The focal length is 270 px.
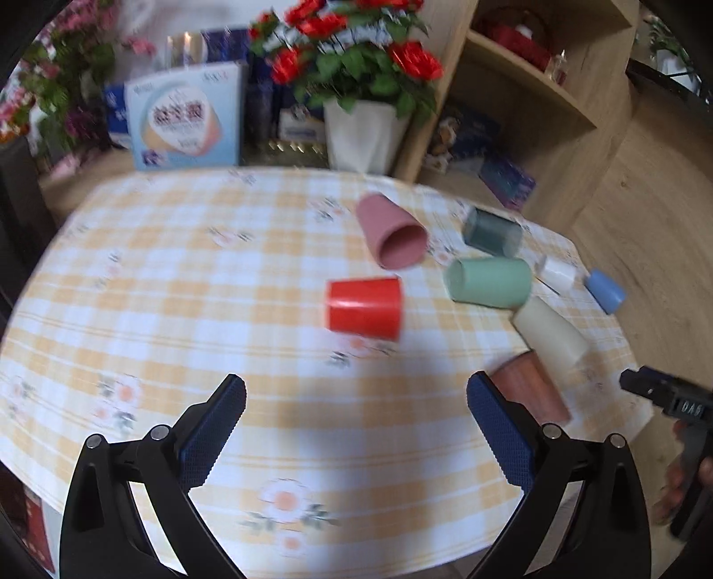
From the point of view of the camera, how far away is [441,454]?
0.213m

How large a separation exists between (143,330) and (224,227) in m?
0.182

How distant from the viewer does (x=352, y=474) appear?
191mm

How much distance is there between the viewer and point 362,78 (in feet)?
1.022

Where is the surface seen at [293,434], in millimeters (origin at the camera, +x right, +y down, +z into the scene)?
(-51, 115, 203)

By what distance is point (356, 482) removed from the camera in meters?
0.187

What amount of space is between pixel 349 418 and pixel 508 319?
26.5 cm

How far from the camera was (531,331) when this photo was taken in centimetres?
29.7

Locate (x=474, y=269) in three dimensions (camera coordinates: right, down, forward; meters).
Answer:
(0.144, -0.032, 0.308)

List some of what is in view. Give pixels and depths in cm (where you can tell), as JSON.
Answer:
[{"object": "beige cup", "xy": [551, 332], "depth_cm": 27.6}, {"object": "light green cup", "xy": [490, 283], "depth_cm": 30.7}, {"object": "table", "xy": [201, 276], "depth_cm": 28.2}, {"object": "wooden shelf", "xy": [526, 112], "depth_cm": 57.9}, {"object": "red cup", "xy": [363, 307], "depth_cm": 24.1}, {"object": "clear pink cup", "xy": [530, 388]}]

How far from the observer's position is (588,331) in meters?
0.380

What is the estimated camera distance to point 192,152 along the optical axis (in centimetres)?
46.1

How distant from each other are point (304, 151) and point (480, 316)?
555mm

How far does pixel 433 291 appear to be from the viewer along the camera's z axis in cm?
34.5

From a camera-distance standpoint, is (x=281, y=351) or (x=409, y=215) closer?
(x=281, y=351)

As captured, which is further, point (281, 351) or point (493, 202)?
point (493, 202)

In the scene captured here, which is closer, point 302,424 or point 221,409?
point 221,409

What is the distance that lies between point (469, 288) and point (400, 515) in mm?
255
